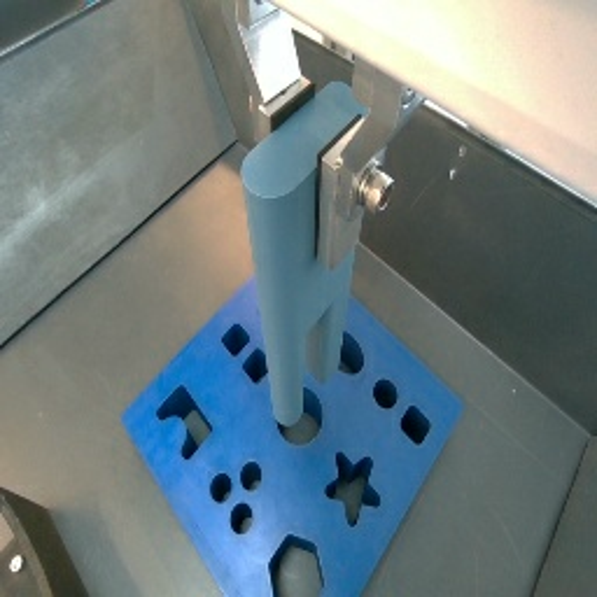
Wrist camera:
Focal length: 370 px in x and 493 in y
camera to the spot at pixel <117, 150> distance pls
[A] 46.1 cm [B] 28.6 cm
[A]
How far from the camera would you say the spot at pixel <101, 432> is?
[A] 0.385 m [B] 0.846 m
[A]
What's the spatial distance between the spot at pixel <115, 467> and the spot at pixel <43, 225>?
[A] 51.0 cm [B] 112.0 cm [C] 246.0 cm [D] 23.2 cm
[D]
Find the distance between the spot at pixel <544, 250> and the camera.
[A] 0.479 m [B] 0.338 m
[B]
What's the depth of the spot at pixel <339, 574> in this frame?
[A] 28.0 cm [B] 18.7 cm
[A]
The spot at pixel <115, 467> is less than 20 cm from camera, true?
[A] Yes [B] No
[B]
